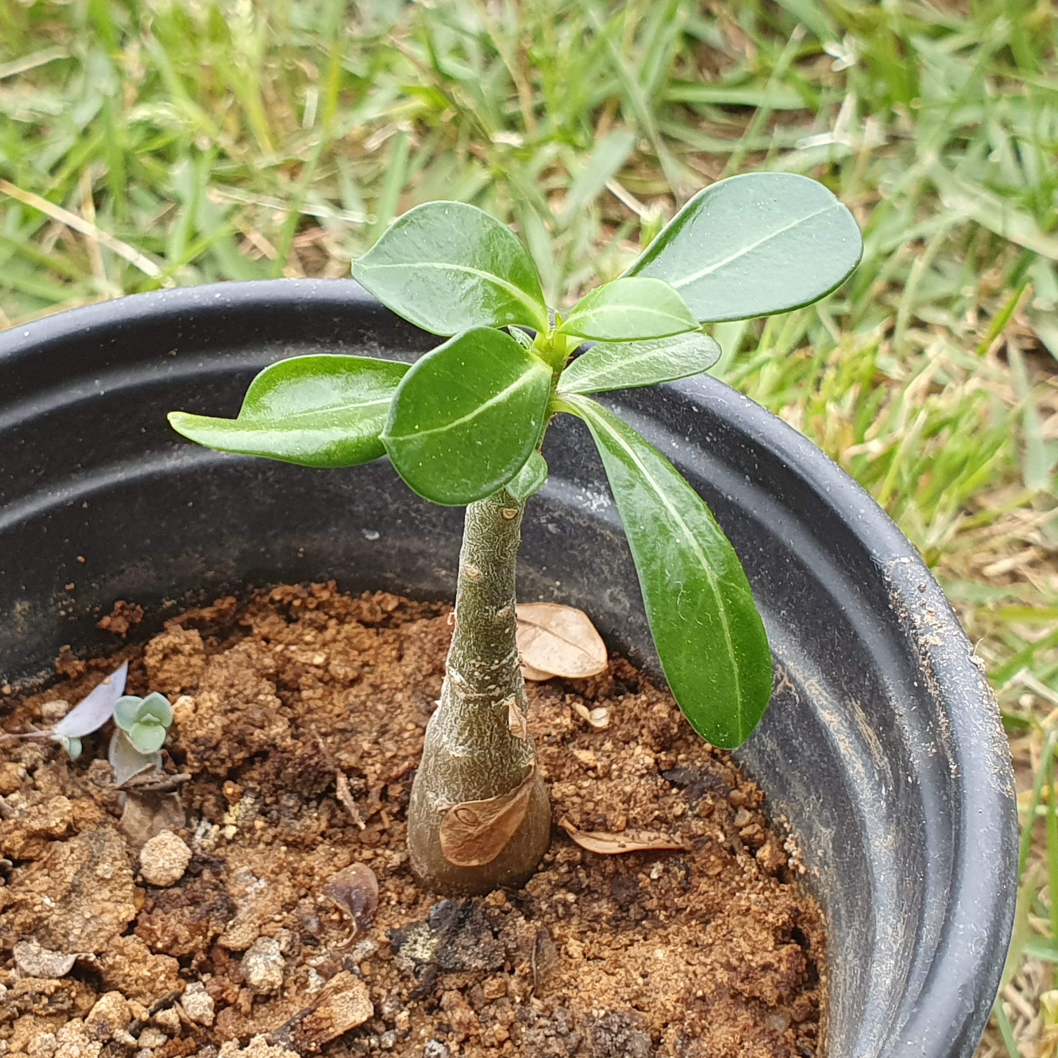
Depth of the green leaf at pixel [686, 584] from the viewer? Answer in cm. 23.2
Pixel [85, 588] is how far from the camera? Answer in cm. 32.0
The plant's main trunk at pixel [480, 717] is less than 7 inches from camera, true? Nope
